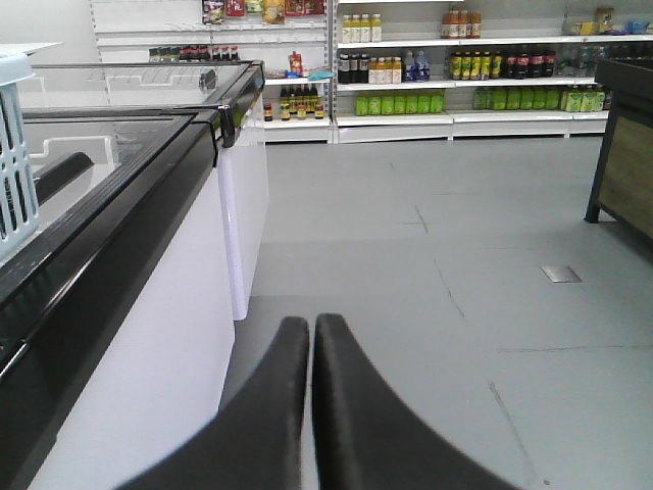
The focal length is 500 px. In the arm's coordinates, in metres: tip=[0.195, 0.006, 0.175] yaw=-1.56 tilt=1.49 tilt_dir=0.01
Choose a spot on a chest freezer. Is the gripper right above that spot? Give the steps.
Chest freezer: pixel (113, 235)
Spot straight below the gripper: below the image
Gap right in the image ≈ -0.172 m
Gap up in the image ≈ 0.301 m
Image right, in the arm's axes = (cos(yaw), sin(yaw)) = (cos(-1.56), sin(-1.56)) = (0.011, -1.000)
Image up, in the arm's axes = (-sin(yaw), cos(yaw)) = (1.000, 0.011)
Move = gap right × image right + gap up × image up = -0.172 × (0.011, -1.000) + 0.301 × (1.000, 0.011) = (0.299, 0.175) m
New position = tip + move = (0.195, 0.006) + (0.299, 0.175) = (0.494, 0.181) m
Distance to move = √(0.299² + 0.175²) = 0.346 m
Lined up (within 0.02 m)? 0.346 ≥ 0.02, so no
